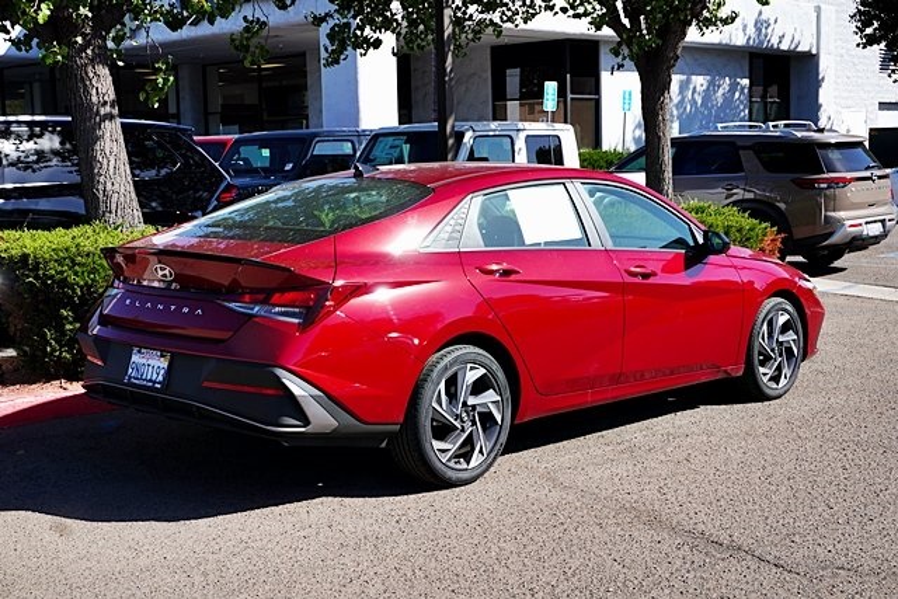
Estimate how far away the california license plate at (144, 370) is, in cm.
512.7
